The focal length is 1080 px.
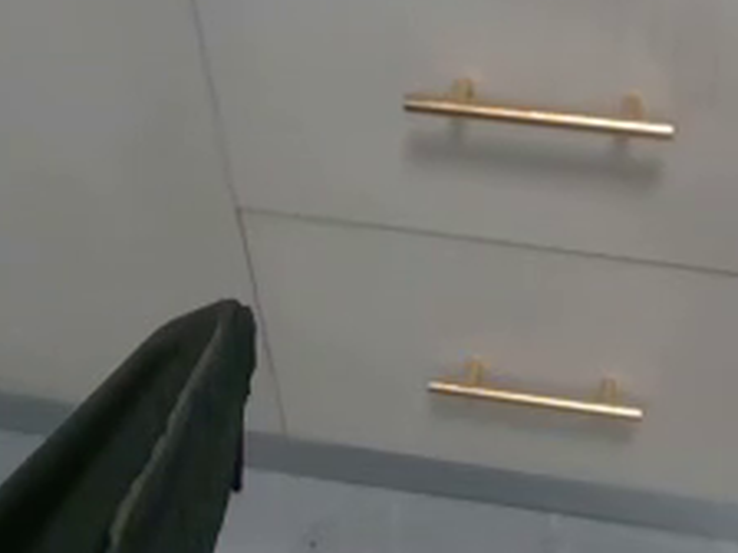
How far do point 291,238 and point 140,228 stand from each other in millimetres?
108

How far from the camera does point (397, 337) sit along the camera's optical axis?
770mm

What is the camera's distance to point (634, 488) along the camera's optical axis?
871mm

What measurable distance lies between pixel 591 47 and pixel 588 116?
0.037 meters

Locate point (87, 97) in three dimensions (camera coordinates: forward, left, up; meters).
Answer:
(0.704, 0.164, 0.107)

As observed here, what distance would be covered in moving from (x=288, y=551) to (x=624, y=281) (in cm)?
40.1

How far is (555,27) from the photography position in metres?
0.575

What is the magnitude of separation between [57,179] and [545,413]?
0.367 meters

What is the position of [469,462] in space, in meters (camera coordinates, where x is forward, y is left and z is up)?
(0.853, -0.082, -0.148)

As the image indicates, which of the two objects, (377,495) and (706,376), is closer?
(706,376)

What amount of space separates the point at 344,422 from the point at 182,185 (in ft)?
0.764

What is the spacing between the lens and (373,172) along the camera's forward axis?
674 mm

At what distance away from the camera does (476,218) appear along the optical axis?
2.222 ft

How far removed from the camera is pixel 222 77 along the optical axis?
0.661 meters

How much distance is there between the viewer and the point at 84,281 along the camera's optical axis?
2.707ft

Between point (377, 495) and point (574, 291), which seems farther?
point (377, 495)

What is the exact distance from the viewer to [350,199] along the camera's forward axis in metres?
0.693

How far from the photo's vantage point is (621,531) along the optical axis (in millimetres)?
878

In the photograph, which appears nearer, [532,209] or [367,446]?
[532,209]

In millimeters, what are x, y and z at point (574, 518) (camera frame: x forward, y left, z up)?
(890, -175, -206)

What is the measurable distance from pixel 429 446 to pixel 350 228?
22.1 centimetres
